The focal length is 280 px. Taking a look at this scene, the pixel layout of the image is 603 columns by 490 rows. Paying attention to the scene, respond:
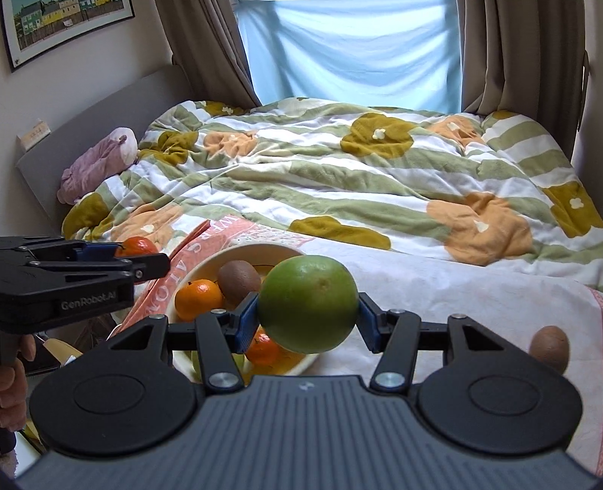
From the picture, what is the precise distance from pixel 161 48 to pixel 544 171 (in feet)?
6.455

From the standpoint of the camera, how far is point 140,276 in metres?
0.155

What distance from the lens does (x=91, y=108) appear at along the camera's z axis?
0.892 meters

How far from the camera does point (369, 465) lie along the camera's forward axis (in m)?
0.035

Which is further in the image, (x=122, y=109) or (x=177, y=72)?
(x=177, y=72)

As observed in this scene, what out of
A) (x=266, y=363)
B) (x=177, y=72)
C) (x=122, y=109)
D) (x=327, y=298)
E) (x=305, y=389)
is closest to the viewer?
(x=305, y=389)

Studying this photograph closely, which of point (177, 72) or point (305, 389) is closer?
point (305, 389)

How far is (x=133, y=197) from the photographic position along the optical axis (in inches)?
34.30

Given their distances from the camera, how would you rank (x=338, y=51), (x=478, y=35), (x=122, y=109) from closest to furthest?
(x=478, y=35) < (x=122, y=109) < (x=338, y=51)

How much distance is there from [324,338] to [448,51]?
145.0 centimetres

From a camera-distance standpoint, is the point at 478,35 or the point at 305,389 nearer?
the point at 305,389

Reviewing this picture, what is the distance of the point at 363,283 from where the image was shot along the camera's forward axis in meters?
0.334

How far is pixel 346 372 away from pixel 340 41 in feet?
4.781

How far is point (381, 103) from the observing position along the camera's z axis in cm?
129.4

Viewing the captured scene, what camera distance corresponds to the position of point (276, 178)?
2.798ft

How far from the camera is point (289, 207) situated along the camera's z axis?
30.65 inches

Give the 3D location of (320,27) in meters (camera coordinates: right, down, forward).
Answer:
(0.094, -1.095, 1.117)

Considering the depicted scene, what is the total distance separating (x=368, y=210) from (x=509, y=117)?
2.442ft

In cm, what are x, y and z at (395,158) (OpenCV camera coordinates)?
(28.0, -25.6, 78.0)

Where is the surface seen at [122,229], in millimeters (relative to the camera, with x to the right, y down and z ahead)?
(-596, -44, 804)

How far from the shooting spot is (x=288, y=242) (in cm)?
41.4

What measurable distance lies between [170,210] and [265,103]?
0.982 m

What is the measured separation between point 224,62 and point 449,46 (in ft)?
3.794
